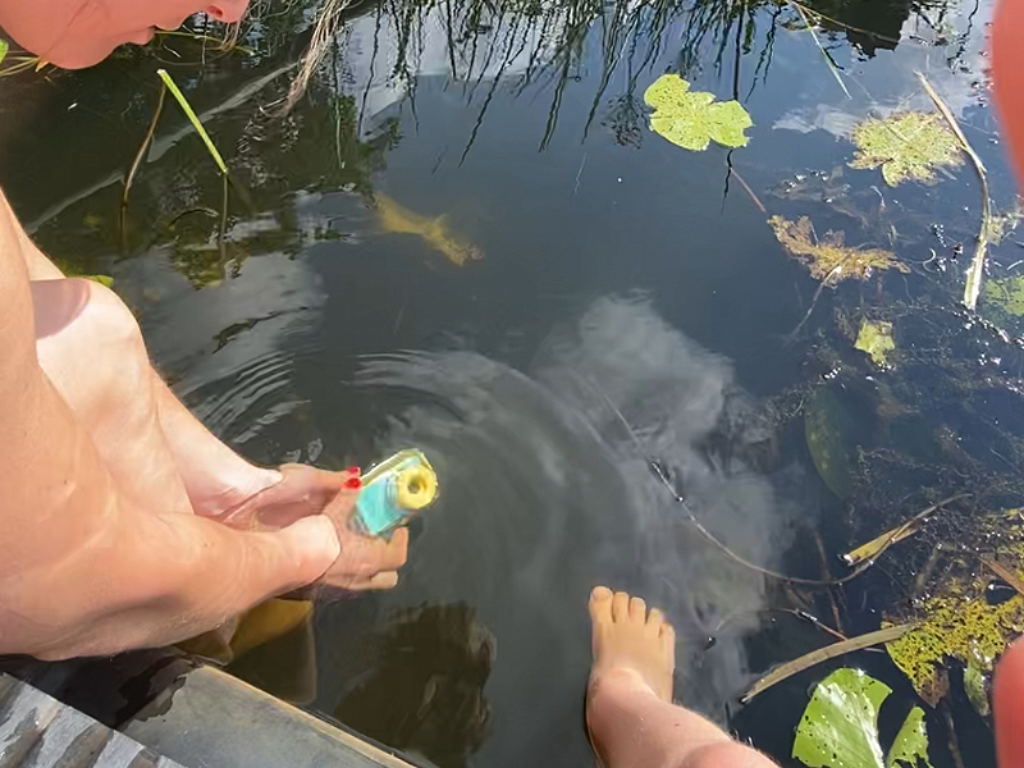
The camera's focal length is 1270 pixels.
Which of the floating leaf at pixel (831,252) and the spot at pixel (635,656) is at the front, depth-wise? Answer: the spot at pixel (635,656)
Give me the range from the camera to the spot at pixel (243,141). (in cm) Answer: about 206.4 centimetres
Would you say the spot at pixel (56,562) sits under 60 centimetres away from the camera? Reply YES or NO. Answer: NO
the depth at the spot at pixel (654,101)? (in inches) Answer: about 85.9 inches
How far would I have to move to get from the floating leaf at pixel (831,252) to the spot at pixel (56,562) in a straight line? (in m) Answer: about 1.277 metres
